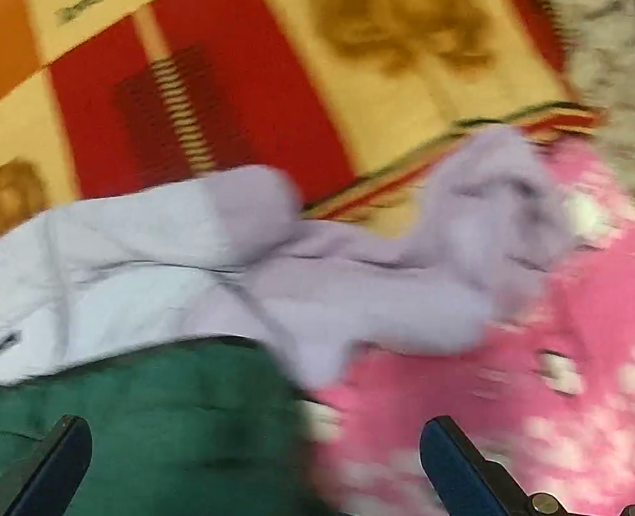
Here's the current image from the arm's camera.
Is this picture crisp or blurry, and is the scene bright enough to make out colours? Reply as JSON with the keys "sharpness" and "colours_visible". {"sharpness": "blurry", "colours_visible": true}
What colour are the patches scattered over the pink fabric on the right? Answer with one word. White
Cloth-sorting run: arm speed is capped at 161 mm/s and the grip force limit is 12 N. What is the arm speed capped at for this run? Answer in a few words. 161 mm/s
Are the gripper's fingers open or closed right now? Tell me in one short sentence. The gripper is open, with its two fingers spread wide apart.
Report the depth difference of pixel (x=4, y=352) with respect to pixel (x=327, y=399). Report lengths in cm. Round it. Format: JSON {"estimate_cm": 5}
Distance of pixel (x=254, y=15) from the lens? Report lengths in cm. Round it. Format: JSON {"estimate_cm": 33}
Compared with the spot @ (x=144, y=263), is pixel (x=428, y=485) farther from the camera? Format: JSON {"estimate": false}
